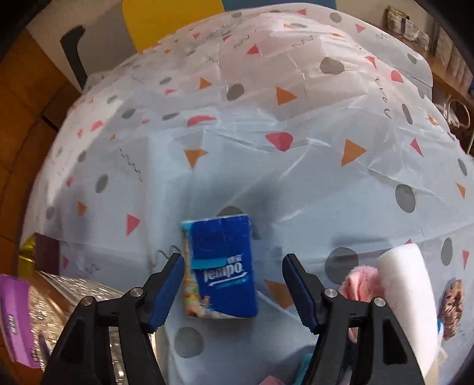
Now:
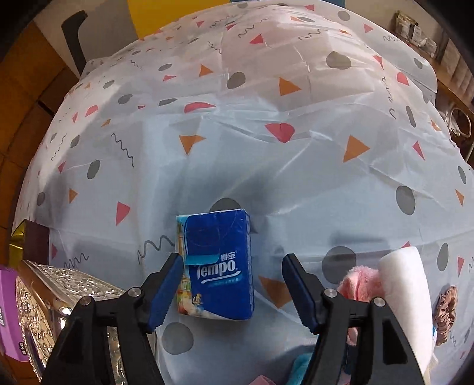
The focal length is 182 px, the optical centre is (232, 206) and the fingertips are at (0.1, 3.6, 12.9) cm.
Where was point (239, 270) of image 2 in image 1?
[246, 272]
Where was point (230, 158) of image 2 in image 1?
[232, 170]
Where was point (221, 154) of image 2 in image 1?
[224, 166]
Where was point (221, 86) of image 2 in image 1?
[221, 98]
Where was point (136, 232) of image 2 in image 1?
[146, 242]
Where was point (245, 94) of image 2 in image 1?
[245, 105]
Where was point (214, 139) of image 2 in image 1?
[217, 151]
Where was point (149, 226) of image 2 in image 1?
[158, 236]
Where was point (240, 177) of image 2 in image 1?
[243, 187]
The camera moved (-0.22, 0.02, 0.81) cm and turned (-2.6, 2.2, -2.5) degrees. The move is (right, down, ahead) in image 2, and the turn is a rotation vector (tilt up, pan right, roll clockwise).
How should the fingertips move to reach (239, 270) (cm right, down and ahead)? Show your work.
Match in image 1: (246, 272)
Lens distortion: small
Without the rotation = (246, 272) rotated by (2.6, -2.2, 2.5) degrees = (236, 263)
Parallax in y = 263 - 270 = -7 px, too small to triangulate
Estimated depth ≈ 10.9 cm
Right of the camera ≈ 0.5 cm
Down from the camera ≈ 4.0 cm
Offset = (right, down, depth) - fingertips = (0.5, 4.0, 10.9) - (0.1, 3.6, 12.9) = (0.4, 0.4, -2.0) cm
Is that point where the fingertips would close? yes
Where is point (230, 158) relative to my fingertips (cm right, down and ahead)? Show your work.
Match in image 1: (232, 170)
Lens distortion: small
Without the rotation = (232, 170) rotated by (2.6, -2.2, 2.5) degrees = (227, 161)
Parallax in x = 227 - 230 = -3 px, too small to triangulate
Estimated depth ≈ 14.7 cm
Right of the camera = (x - centre x) · depth / focal length = (230 - 232) · 14.7 / 182 = -0.2 cm
Down from the camera = (y - centre y) · depth / focal length = (158 - 206) · 14.7 / 182 = -3.9 cm
Offset = (right, down, depth) - fingertips = (-0.2, -3.9, 14.7) - (0.1, 3.6, 12.9) = (-0.3, -7.5, 1.8) cm
Is that point where the fingertips would close? no
